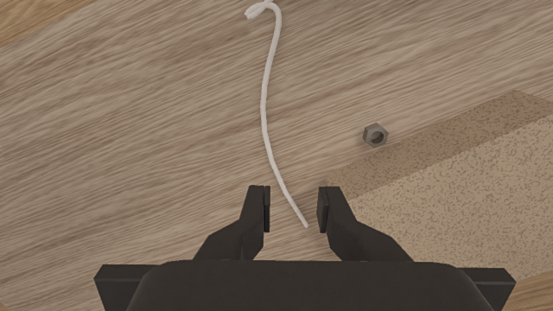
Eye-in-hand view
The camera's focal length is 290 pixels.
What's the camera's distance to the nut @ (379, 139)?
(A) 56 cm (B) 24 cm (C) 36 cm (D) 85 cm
(C) 36 cm
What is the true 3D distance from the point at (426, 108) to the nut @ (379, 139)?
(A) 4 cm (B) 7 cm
(B) 7 cm
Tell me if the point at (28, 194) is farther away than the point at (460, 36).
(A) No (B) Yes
(B) Yes
